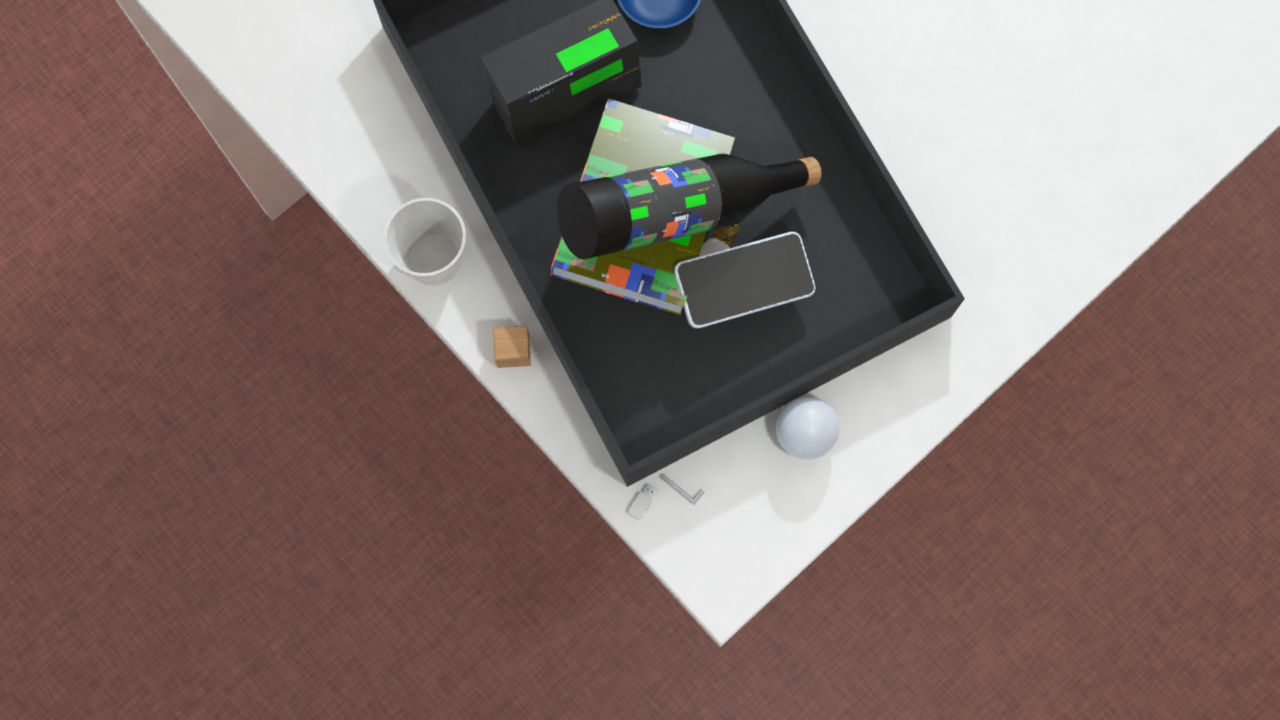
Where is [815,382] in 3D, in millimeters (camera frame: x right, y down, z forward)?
(185, 24, 1674)

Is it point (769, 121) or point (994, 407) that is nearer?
point (769, 121)

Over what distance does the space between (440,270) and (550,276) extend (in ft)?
0.44

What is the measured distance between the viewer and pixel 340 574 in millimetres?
2581

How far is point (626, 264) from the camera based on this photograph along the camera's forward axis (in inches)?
65.35

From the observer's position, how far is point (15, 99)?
9.110 feet

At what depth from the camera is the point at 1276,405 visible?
264.6 cm

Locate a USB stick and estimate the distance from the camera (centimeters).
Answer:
[642, 502], 167.4 centimeters

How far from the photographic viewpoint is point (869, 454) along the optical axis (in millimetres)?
1696

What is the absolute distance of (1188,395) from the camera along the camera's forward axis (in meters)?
2.65

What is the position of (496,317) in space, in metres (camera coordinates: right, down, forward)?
(-0.157, -0.046, 1.732)

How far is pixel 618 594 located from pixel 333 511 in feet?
1.60

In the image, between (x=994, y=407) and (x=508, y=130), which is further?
(x=994, y=407)

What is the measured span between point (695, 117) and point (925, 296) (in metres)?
0.33

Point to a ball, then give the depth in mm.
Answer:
[808,428], 1636 mm

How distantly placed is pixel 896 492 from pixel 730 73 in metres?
1.03

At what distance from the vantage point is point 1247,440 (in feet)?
8.64

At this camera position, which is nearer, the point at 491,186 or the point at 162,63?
the point at 491,186

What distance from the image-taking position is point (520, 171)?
5.804 feet
